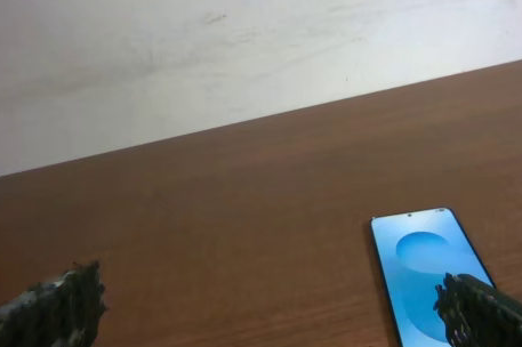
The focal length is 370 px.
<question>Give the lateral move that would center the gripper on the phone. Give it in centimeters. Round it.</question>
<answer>right by 12</answer>
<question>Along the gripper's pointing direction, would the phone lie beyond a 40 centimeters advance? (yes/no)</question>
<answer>no</answer>
